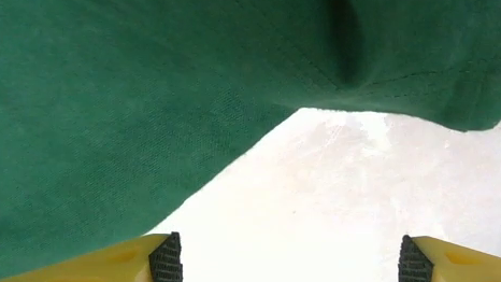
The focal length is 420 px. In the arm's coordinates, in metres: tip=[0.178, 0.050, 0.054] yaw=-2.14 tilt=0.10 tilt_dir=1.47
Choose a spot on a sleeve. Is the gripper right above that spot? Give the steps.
Sleeve: pixel (416, 8)
Where the gripper would land: (303, 150)
Gap right in the image ≈ 0.023 m
Gap up in the image ≈ 0.051 m
Image right, in the arm's axes = (cos(yaw), sin(yaw)) = (cos(-2.14), sin(-2.14)) = (-0.539, -0.842)
Image up, in the arm's axes = (-sin(yaw), cos(yaw)) = (0.842, -0.539)
Move = gap right × image right + gap up × image up = 0.023 × (-0.539, -0.842) + 0.051 × (0.842, -0.539) = (0.031, -0.047) m
Goal = tip + move = (0.178, 0.050) + (0.031, -0.047) = (0.209, 0.003) m
Length of the move = √(0.031² + (-0.047)²) = 0.056 m
Lined up (within 0.02 m)? 0.056 ≥ 0.02, so no
